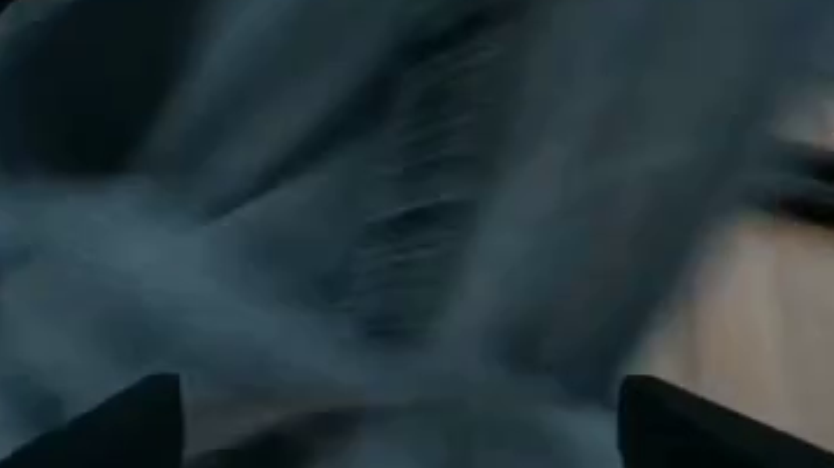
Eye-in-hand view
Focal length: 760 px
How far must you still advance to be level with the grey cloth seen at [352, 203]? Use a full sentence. Projected onto the approach axis, the distance from the fingertips to the grey cloth seen at [352, 203] comes to 16 millimetres.
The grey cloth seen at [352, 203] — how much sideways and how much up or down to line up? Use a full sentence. To point right at the grey cloth seen at [352, 203], I need to shift 7 millimetres left and 26 millimetres up.
